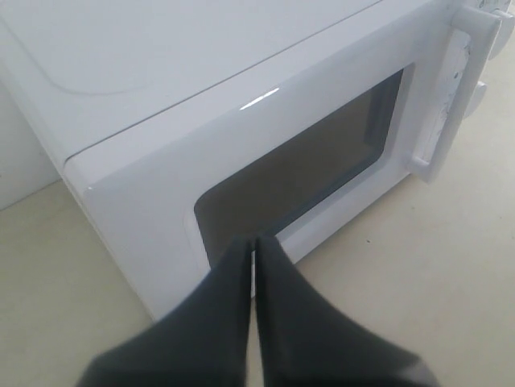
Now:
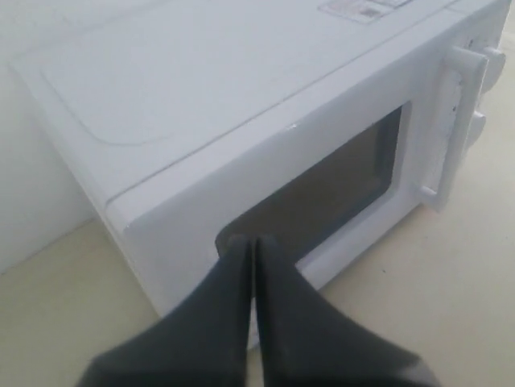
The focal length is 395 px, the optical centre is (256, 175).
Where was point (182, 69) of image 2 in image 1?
[161, 11]
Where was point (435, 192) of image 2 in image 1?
[428, 162]
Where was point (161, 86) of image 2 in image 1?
[136, 29]
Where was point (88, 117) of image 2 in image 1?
[50, 60]
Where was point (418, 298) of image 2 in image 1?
[400, 271]
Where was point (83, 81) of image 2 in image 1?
[46, 19]
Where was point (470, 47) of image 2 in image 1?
[481, 8]
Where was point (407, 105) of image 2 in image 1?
[410, 67]
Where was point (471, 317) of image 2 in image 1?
[454, 292]
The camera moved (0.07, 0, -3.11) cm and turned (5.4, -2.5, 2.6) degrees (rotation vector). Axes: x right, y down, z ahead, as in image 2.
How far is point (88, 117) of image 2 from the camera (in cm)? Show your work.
In image 1: (50, 60)
Lens distortion: small
With the camera's turn undone = (50, 60) rotated by (-5.4, 2.5, -2.6) degrees = (72, 110)
Parallax in x = 72 - 88 = -16 px
Pixels from centre = 72 - 256 = -184 px
Depth = (focal length * move right - pixels from centre * move ahead) / parallax = (395 * 0.07 - (-184) * (-3.11)) / (-16) = (27.65 - 572.24) / (-16) = -544.59 / (-16) = 34.0 cm
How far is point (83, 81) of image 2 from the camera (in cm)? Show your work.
In image 1: (46, 19)
Lens distortion: small
With the camera's turn undone = (46, 19) rotated by (-5.4, 2.5, -2.6) degrees = (68, 72)
Parallax in x = 68 - 83 = -15 px
Pixels from centre = 68 - 256 = -188 px
Depth = (focal length * move right - pixels from centre * move ahead) / parallax = (395 * 0.07 - (-188) * (-3.11)) / (-15) = (27.65 - 584.68) / (-15) = -557.03 / (-15) = 37.1 cm
